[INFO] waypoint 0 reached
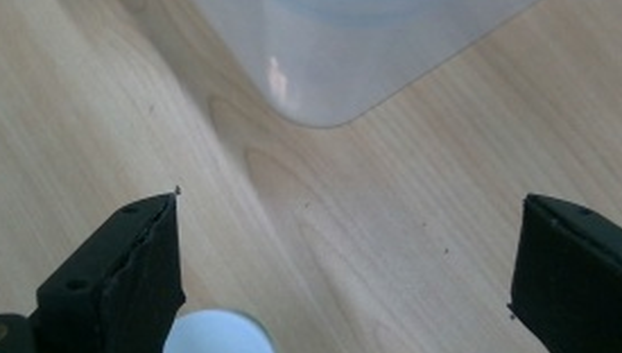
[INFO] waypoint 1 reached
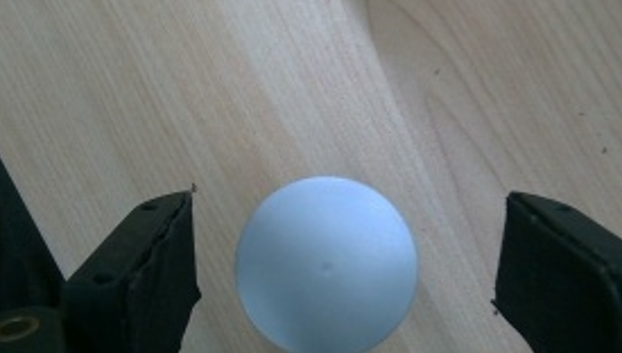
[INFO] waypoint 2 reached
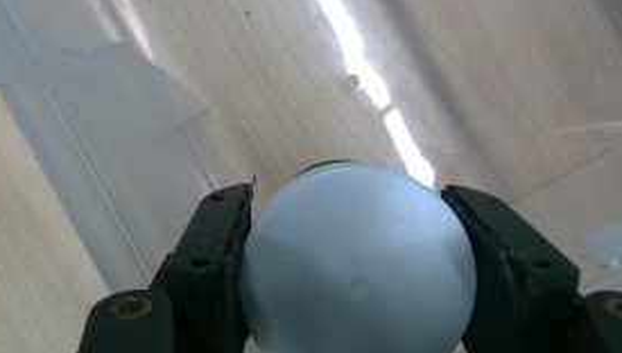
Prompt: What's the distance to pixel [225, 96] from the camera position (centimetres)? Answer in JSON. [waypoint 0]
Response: {"result_cm": 21.5}

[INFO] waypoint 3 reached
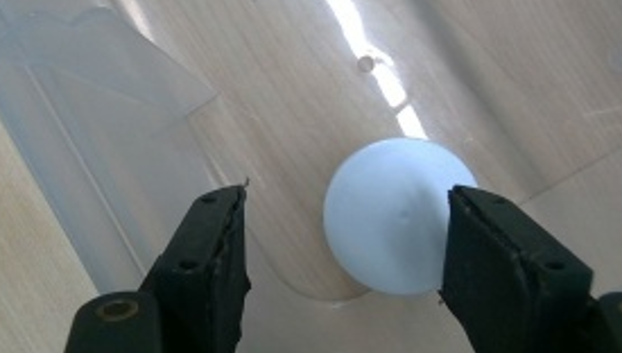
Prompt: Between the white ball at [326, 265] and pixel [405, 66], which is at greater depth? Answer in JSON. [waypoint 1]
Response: {"result": "pixel [405, 66]"}

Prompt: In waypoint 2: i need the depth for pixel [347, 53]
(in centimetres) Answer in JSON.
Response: {"result_cm": 19.4}

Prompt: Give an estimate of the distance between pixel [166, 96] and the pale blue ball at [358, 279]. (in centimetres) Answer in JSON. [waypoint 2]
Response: {"result_cm": 14.2}

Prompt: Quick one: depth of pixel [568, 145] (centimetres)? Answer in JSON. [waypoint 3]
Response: {"result_cm": 17.7}

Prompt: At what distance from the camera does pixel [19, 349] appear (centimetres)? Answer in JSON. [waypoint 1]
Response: {"result_cm": 6.0}

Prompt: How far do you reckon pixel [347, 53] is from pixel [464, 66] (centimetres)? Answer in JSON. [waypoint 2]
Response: {"result_cm": 4.6}

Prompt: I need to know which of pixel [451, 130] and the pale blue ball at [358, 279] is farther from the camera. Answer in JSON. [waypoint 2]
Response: {"result": "pixel [451, 130]"}

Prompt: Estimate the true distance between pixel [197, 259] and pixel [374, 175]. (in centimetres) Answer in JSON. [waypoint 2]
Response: {"result_cm": 3.2}

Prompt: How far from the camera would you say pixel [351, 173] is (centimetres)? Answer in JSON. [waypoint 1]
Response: {"result_cm": 16.1}

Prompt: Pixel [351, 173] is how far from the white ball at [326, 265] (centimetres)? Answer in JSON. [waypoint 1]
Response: {"result_cm": 6.0}

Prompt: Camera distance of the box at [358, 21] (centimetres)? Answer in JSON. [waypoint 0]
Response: {"result_cm": 12.4}

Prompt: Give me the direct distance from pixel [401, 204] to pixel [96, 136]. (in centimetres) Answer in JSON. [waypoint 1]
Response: {"result_cm": 10.2}

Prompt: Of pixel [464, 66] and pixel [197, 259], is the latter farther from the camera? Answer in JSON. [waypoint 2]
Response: {"result": false}

